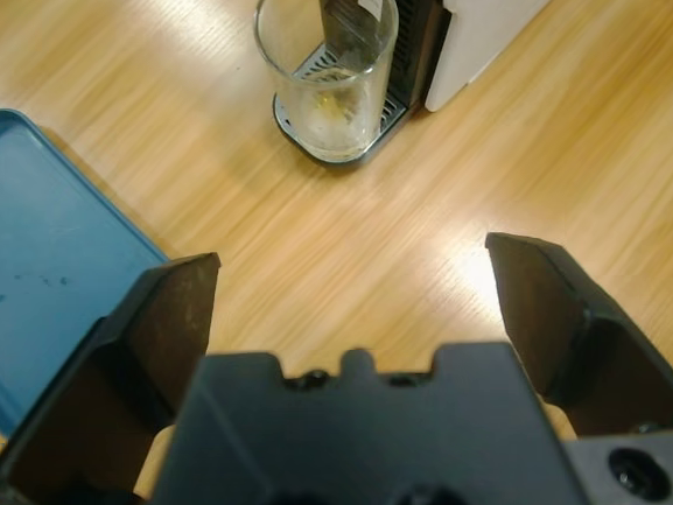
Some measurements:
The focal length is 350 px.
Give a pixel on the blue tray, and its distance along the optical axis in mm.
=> [37, 269], 272 mm
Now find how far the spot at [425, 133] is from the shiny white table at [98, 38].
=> not in this picture
